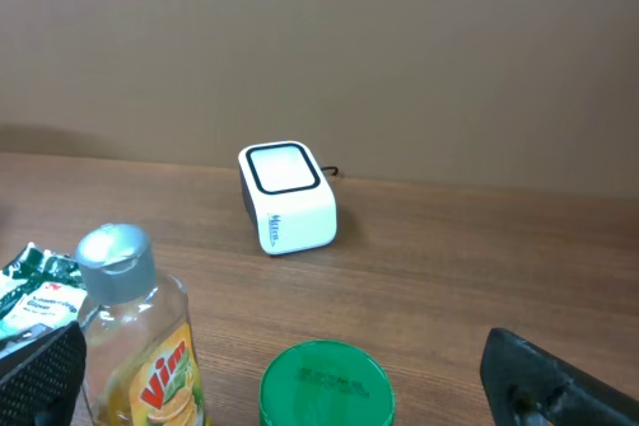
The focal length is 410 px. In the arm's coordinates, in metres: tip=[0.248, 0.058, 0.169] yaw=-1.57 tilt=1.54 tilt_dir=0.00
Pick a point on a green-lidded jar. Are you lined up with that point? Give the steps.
Green-lidded jar: at (320, 382)
Spot straight below the gripper: below the image
Gap right in the image ~ 0.016 m
Gap up in the image ~ 0.074 m
Image right, in the arm's axes = (cos(yaw), sin(yaw)) = (cos(-1.57), sin(-1.57)) = (0.001, -1.000)
Image up, in the arm's axes = (-sin(yaw), cos(yaw)) = (1.000, 0.001)
Move = gap right * image right + gap up * image up = 0.016 * (0.001, -1.000) + 0.074 * (1.000, 0.001) = (0.074, -0.016) m
New position = tip + move = (0.248, 0.058) + (0.074, -0.016) = (0.322, 0.042) m
Length of the move = sqrt(0.074**2 + (-0.016)**2) = 0.076 m
Lined up (within 0.02 m)? 0.076 >= 0.02, so no
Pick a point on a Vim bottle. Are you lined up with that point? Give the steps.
Vim bottle: at (141, 338)
Spot straight below the gripper: below the image
Gap right in the image ~ -0.066 m
Gap up in the image ~ 0.069 m
Image right, in the arm's axes = (cos(yaw), sin(yaw)) = (cos(-1.57), sin(-1.57)) = (0.001, -1.000)
Image up, in the arm's axes = (-sin(yaw), cos(yaw)) = (1.000, 0.001)
Move = gap right * image right + gap up * image up = -0.066 * (0.001, -1.000) + 0.069 * (1.000, 0.001) = (0.069, 0.066) m
New position = tip + move = (0.248, 0.058) + (0.069, 0.066) = (0.317, 0.124) m
Length of the move = sqrt(0.069**2 + 0.066**2) = 0.095 m
Lined up (within 0.02 m)? 0.095 >= 0.02, so no
